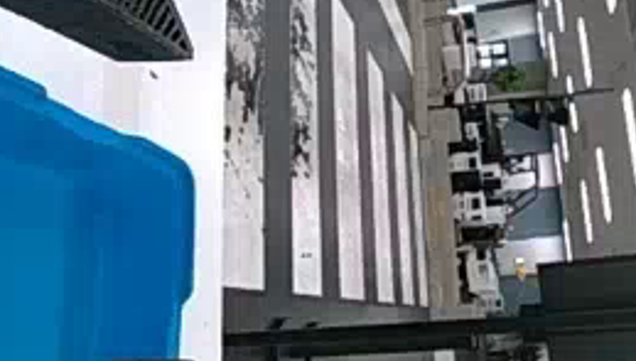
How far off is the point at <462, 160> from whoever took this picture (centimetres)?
720.8 cm
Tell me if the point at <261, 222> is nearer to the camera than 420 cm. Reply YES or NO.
YES
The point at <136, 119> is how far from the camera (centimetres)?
55.2 cm
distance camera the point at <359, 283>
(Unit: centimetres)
376.6 cm
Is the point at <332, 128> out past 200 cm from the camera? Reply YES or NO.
YES
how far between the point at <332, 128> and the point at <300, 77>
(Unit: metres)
0.555 m
